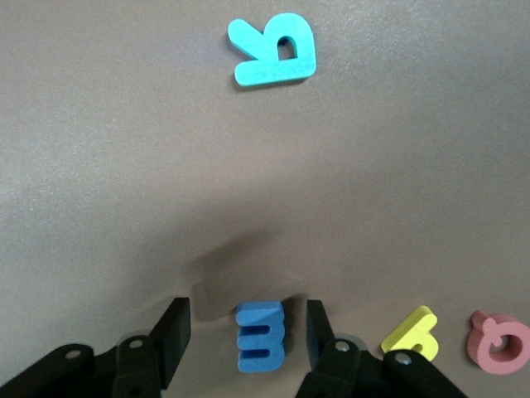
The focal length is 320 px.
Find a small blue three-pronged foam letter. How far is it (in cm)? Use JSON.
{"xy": [261, 337], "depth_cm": 16.1}
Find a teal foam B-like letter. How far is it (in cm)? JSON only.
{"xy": [275, 49], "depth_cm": 13.1}
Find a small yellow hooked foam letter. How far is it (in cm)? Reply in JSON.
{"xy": [410, 333], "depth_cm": 16.6}
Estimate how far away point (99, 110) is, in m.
0.138
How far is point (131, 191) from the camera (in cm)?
14.7
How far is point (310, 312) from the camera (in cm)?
14.3
